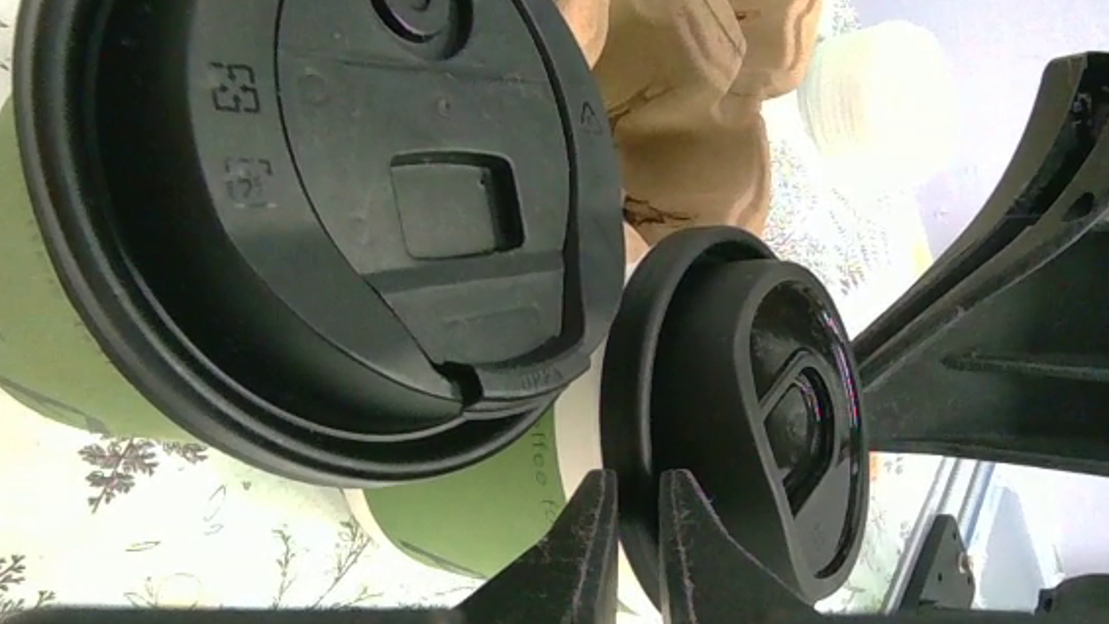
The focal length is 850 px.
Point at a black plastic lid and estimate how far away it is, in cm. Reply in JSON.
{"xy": [322, 175], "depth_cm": 9.7}
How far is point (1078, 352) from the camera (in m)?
0.206
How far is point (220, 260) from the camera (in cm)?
8.8
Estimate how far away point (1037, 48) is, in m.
0.587
